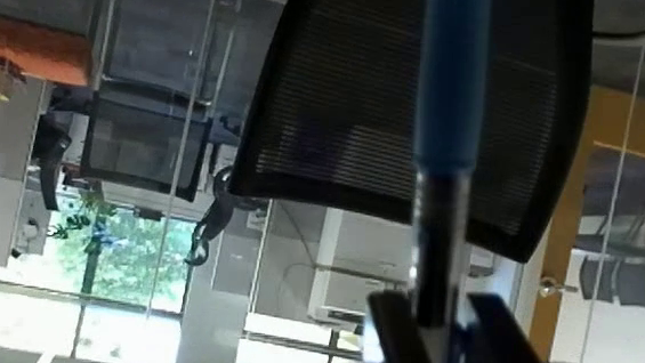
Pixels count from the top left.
Operator: Distance from camera to the point at (58, 103) minus distance to the point at (396, 192): what is it?
[A] 1.92 m
[B] 3.72 m
Robot: [B]
Operator: The point at (263, 182) is how far from the camera?
[A] 1.12 m
[B] 0.80 m
Robot: [A]
Operator: Need depth of the point at (581, 269) from the camera.
[A] 7.34 m
[B] 4.36 m
Robot: [B]
Operator: Estimate how far from the lens the point at (547, 274) is.
[A] 13.53 m
[B] 7.50 m
[C] 4.16 m
Robot: [C]
